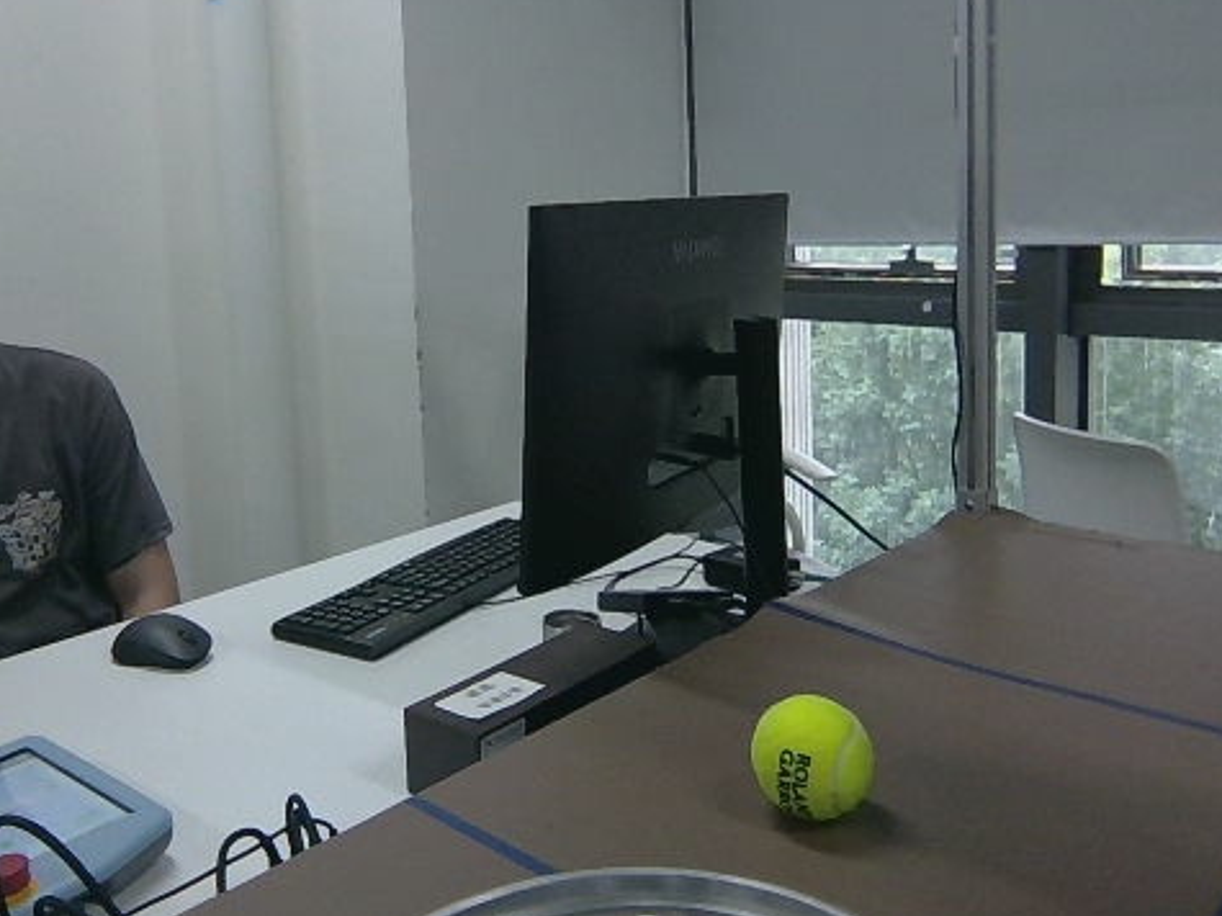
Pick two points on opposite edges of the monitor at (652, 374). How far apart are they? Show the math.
Physical size ≈ 31.9 cm
Opposite edges: (652, 199), (652, 539)
Size in pixels = 539 − 199 = 340 px
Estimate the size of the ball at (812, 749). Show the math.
Physical size ≈ 6.6 cm
Opposite edges: (812, 696), (812, 819)
Size in pixels = 819 − 696 = 123 px
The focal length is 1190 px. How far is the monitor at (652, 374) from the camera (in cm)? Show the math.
Distance from the camera = focal length × physical size ÷ size in pixels = 1190 × 31.9 ÷ 340 = 111.7 cm
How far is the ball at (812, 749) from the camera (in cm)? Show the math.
Distance from the camera = focal length × physical size ÷ size in pixels = 1190 × 6.6 ÷ 123 = 63.9 cm
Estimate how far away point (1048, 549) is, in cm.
113.3
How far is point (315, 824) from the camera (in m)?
0.771
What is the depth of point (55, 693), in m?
1.129
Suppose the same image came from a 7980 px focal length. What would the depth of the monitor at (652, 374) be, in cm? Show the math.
Distance from the camera = focal length × physical size ÷ size in pixels = 7980 × 31.9 ÷ 340 = 748.7 cm
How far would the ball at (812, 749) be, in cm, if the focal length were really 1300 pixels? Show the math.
Distance from the camera = focal length × physical size ÷ size in pixels = 1300 × 6.6 ÷ 123 = 69.8 cm
